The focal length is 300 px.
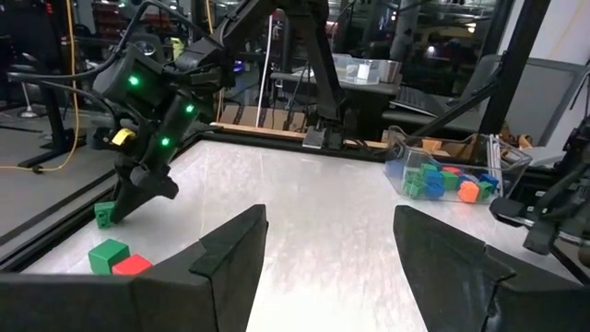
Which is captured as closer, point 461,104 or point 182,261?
point 182,261

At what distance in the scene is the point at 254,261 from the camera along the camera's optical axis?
92 millimetres

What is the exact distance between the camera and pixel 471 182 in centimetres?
60.4

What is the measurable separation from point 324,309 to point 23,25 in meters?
2.616

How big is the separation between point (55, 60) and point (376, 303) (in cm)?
256.4

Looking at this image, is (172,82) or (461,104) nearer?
(172,82)

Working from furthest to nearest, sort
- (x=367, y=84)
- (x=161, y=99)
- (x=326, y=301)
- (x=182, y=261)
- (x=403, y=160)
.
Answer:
(x=367, y=84), (x=403, y=160), (x=161, y=99), (x=326, y=301), (x=182, y=261)

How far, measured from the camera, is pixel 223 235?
7.9cm

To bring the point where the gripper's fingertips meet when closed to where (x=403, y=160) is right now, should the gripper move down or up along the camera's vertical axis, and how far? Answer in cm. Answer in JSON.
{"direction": "up", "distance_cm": 3.8}

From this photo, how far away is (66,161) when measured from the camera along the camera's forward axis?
235.7 centimetres

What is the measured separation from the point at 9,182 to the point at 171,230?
239.4 cm

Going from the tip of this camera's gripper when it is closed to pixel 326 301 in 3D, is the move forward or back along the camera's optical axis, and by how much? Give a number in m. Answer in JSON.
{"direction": "forward", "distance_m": 0.243}

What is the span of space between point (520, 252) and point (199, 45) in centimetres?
59.3

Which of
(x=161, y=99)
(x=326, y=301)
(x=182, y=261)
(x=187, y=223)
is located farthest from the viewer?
(x=187, y=223)

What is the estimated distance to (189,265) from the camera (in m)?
0.063

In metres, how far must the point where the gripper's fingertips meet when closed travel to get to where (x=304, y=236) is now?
0.362

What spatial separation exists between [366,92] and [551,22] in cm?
222.5

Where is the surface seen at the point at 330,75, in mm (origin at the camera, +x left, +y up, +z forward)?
(-73, 210, 665)

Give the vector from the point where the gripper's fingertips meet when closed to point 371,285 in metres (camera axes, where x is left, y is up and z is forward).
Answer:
(-0.085, -0.130, 0.271)

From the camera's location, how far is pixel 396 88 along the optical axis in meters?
1.048

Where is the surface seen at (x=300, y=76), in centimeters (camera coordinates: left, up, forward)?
(-1.2, 32.3, 103.4)

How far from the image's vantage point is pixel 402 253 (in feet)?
0.317

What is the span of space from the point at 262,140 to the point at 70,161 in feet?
7.640

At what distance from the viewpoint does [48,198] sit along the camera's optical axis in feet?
6.235

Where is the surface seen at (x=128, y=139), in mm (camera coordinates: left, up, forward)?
(225, 39, 395)

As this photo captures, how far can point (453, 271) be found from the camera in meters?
0.070
